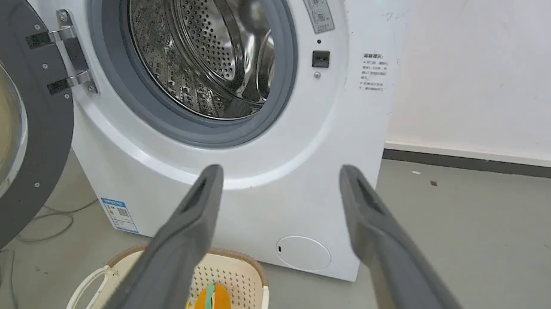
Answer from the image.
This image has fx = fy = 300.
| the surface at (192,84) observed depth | 79 cm. |
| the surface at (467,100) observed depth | 83 cm. |
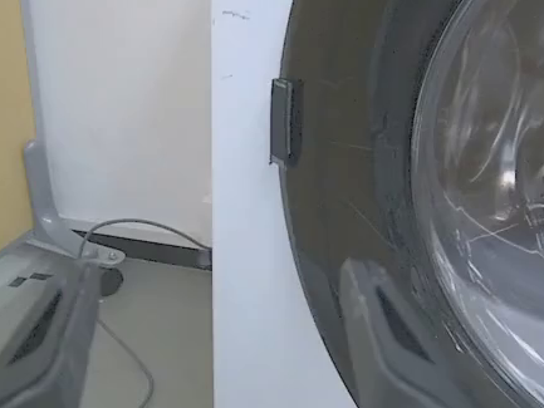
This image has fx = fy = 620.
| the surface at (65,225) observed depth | 117 cm. |
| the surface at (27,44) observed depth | 108 cm. |
